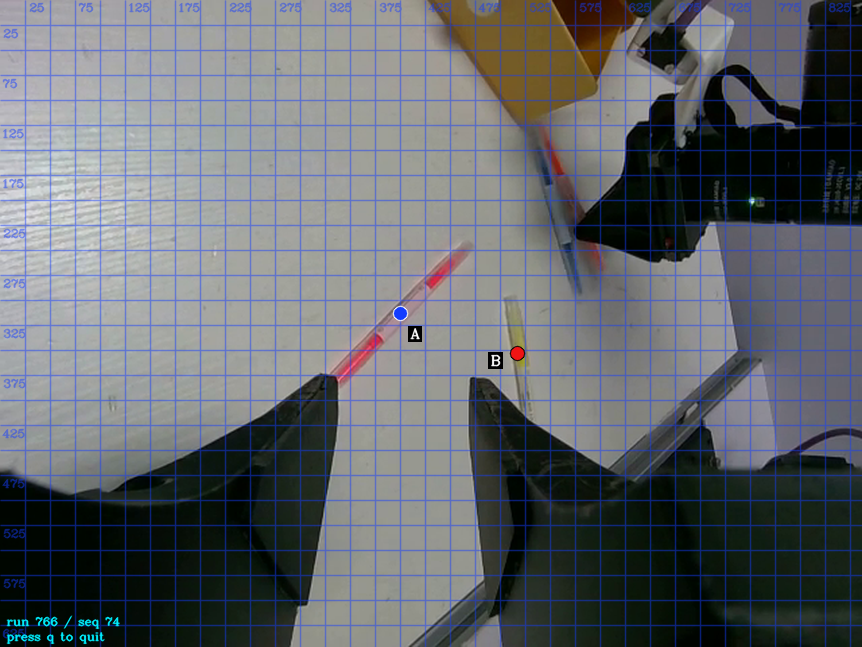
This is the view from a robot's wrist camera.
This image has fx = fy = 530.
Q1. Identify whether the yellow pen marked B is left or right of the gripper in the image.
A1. right

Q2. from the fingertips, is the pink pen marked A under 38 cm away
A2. yes

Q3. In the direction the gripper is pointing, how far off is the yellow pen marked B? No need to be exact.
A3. roughly 15 cm

